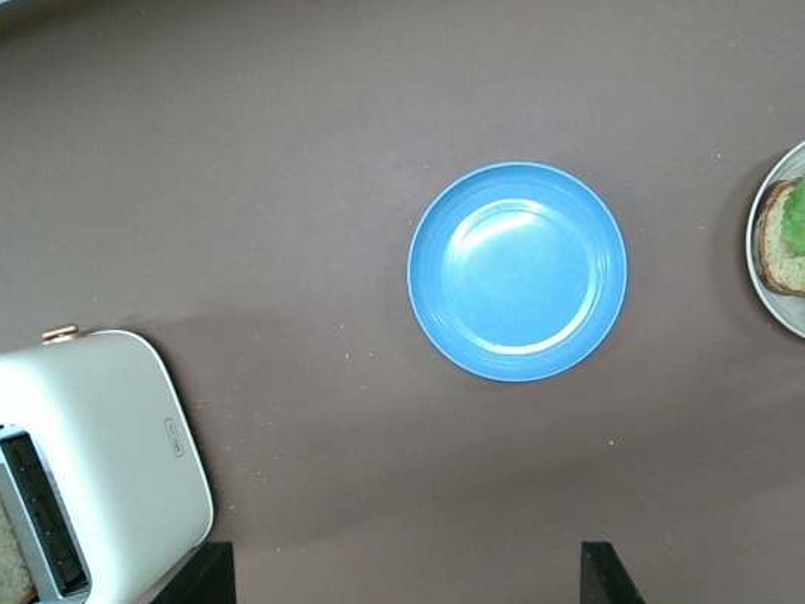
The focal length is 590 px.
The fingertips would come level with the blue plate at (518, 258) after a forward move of 39 centimeters.
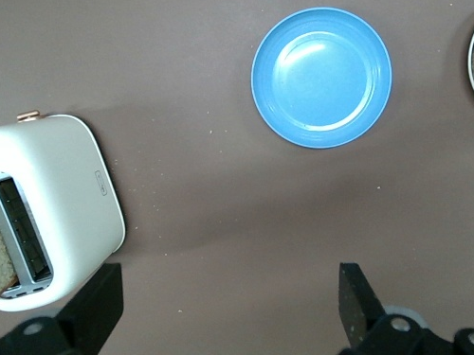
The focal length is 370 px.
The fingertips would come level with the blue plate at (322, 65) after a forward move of 38 centimeters.
